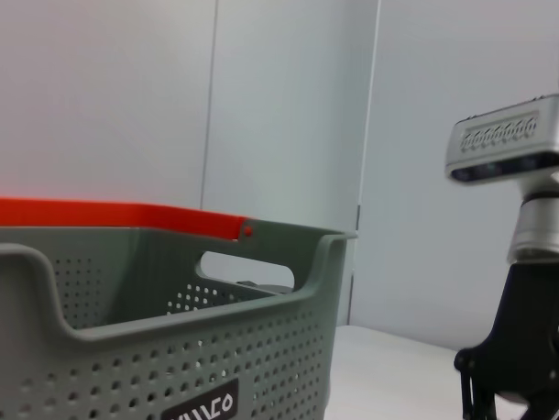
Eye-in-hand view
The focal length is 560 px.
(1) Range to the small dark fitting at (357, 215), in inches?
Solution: 38.0 inches, roughly.
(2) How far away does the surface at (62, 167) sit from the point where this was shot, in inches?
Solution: Looks like 19.6 inches.
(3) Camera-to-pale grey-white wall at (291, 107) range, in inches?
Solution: It's roughly 30.2 inches from the lens.
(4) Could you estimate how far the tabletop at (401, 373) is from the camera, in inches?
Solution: Depth: 28.7 inches.
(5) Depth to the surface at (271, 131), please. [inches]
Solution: 29.0 inches or so.
